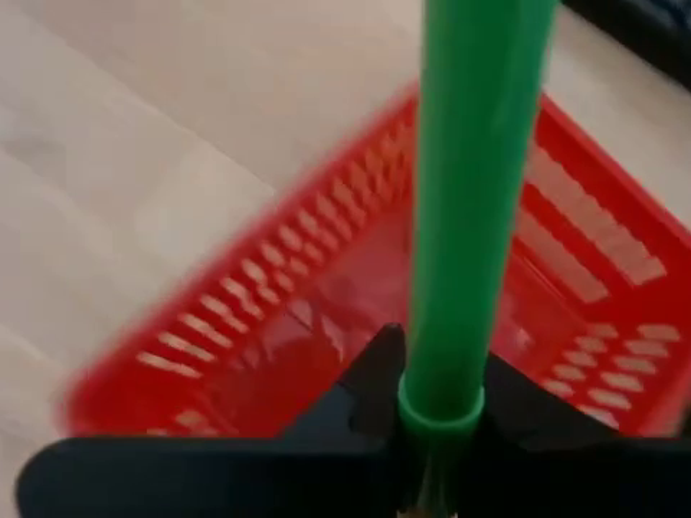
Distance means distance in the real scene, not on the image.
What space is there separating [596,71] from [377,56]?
0.103 meters

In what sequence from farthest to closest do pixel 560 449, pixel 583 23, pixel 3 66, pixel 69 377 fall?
pixel 583 23, pixel 3 66, pixel 69 377, pixel 560 449

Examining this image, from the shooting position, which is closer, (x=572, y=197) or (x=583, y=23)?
(x=572, y=197)

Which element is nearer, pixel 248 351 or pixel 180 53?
pixel 248 351

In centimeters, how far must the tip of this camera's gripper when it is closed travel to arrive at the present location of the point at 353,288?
6.4

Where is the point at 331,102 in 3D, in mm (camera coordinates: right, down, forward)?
(-5, -64, 193)

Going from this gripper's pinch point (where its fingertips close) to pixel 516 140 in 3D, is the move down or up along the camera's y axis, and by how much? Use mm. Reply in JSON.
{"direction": "up", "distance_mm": 30}

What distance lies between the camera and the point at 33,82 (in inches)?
7.23

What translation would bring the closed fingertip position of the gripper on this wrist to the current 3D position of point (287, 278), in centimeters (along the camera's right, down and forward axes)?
(-3.6, -1.2, 5.4)

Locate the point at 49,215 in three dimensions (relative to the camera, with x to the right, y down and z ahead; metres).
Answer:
(-0.106, -0.016, 0.171)

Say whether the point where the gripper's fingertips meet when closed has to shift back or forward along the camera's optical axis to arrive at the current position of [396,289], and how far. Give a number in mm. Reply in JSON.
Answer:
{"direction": "forward", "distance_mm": 64}

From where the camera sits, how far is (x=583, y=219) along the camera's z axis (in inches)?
6.29

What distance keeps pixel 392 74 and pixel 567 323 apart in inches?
4.93

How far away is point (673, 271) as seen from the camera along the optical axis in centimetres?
14.3

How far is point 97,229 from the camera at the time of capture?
0.171 m

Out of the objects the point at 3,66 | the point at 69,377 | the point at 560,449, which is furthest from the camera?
the point at 3,66

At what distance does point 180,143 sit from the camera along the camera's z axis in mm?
182

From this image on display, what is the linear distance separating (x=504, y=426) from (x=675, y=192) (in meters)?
0.192

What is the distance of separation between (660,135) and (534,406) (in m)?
0.196

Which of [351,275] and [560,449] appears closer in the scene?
[560,449]

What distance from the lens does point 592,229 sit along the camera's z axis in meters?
0.160

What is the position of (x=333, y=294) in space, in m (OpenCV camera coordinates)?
(-0.004, 0.013, 0.169)

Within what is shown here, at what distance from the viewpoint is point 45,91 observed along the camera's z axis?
18.3cm

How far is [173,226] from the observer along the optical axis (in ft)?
0.571

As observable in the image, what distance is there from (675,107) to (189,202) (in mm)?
220

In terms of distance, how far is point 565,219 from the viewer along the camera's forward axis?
0.164 meters

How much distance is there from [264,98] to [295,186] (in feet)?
0.132
